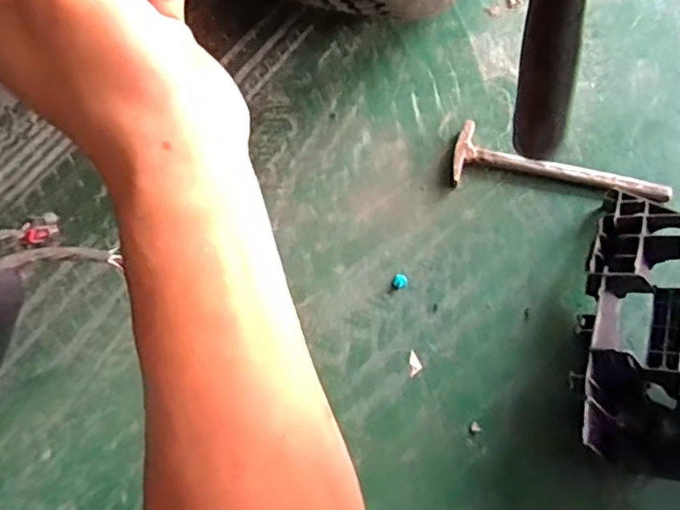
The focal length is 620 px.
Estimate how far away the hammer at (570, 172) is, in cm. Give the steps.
Edge pixels: (450, 173), (673, 190)
Real span across the view: about 31.9 cm
Span in pixels = sqrt((673 - 450)^2 + (190 - 173)^2) = 224 px
Depth = focal length * real span / span in pixels = 620 * 31.9 / 224 = 88.3 cm
